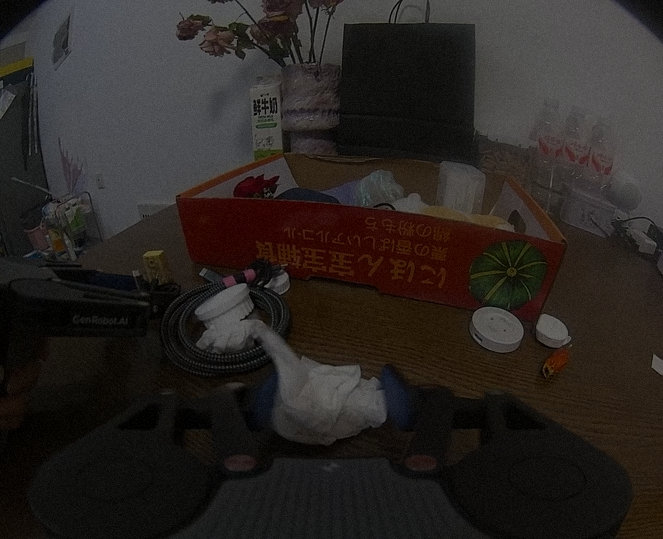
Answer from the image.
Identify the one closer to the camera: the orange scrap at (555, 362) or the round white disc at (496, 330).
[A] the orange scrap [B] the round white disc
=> A
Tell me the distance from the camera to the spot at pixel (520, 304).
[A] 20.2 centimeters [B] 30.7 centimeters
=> A
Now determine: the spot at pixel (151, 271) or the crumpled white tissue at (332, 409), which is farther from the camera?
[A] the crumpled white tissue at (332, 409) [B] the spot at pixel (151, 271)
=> B
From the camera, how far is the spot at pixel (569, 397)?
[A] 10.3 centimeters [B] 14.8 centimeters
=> B
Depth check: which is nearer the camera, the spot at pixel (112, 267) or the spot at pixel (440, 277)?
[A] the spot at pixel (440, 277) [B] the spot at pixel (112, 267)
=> A
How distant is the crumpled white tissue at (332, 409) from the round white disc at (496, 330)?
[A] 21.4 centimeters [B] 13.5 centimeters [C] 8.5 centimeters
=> B
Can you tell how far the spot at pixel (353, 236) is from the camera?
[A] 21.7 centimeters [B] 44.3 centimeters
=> A
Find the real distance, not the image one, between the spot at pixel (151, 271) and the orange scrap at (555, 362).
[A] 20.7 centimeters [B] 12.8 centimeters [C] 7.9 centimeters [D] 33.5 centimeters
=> D
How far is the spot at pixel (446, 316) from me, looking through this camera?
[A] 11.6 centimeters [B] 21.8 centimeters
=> B
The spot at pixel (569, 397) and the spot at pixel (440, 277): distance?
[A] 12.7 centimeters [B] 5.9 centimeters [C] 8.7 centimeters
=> A
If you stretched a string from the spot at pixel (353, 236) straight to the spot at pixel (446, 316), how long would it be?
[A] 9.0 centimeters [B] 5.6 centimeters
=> A
